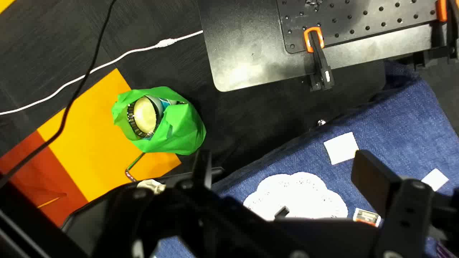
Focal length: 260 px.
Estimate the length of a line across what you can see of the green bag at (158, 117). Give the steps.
Actual size ≈ 31.2 cm
Edges: (156, 152), (161, 86)
Size in pixels = sqrt((161 - 156)^2 + (152 - 86)^2) = 66 px
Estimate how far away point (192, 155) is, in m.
1.356
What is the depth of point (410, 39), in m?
0.463
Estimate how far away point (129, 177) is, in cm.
98.7
